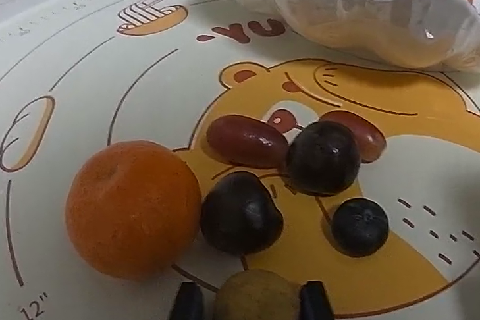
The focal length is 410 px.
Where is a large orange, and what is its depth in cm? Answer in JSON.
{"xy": [132, 209], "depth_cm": 11.3}
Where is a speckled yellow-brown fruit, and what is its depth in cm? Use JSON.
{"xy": [256, 303], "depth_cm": 10.7}
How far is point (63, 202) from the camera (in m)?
0.156
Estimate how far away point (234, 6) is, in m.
0.267
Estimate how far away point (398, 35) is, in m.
0.163
